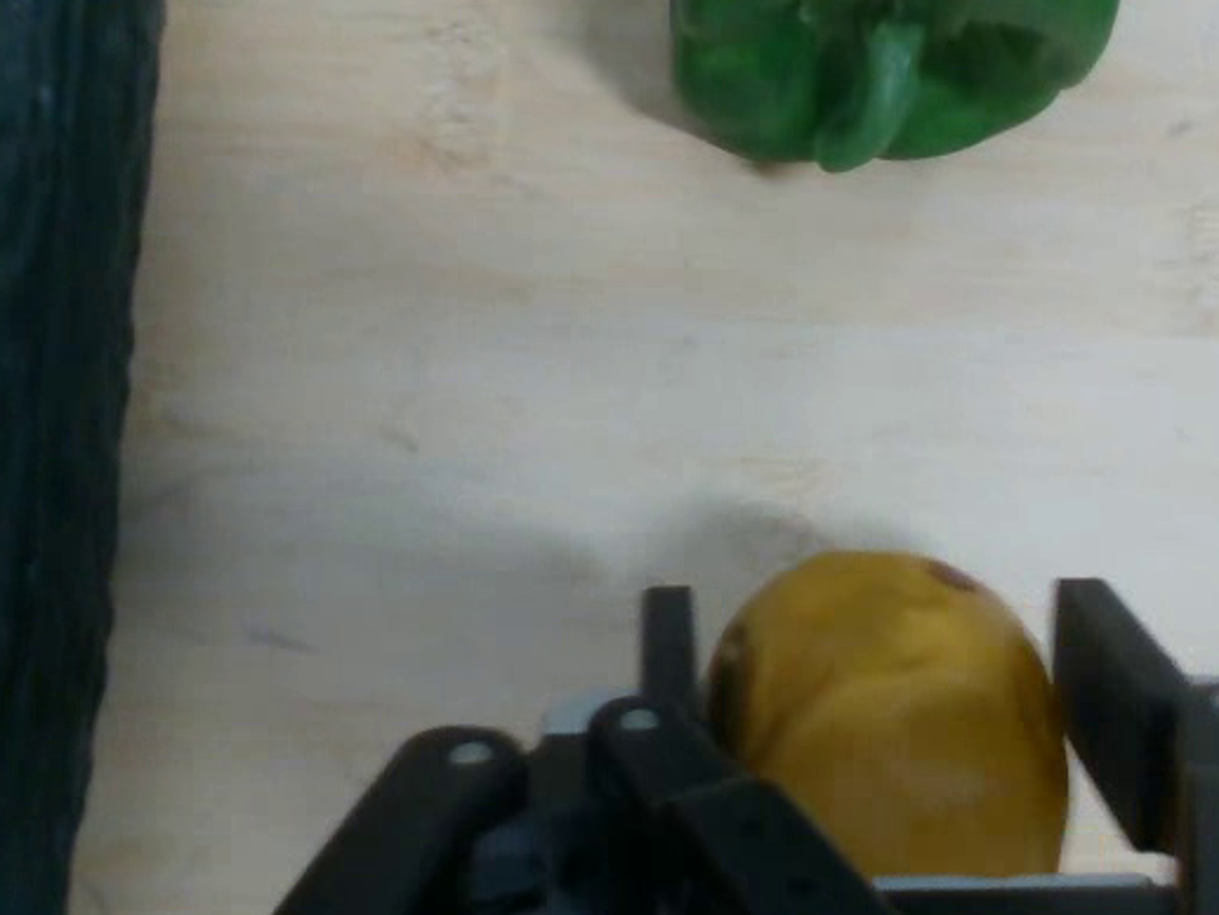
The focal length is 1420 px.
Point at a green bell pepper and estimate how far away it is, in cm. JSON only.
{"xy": [838, 48], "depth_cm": 20.4}
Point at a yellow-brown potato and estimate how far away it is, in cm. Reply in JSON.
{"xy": [878, 685], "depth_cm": 16.7}
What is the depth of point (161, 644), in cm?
22.3
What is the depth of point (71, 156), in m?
0.197
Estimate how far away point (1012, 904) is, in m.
0.115
